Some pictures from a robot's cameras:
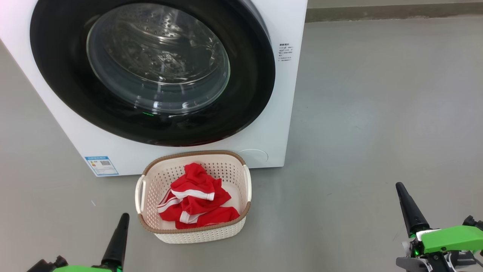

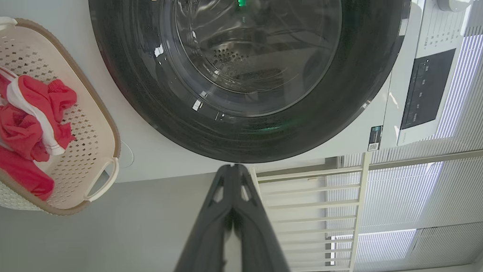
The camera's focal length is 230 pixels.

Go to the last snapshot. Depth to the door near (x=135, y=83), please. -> 41.4 cm
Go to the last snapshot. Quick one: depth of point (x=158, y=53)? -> 41.3 cm
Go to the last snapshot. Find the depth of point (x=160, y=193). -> 89.2 cm
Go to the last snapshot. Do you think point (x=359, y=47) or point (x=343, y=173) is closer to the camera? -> point (x=359, y=47)
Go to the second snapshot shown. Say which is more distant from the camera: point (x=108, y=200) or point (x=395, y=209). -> point (x=395, y=209)
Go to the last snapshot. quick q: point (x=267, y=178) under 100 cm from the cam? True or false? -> false
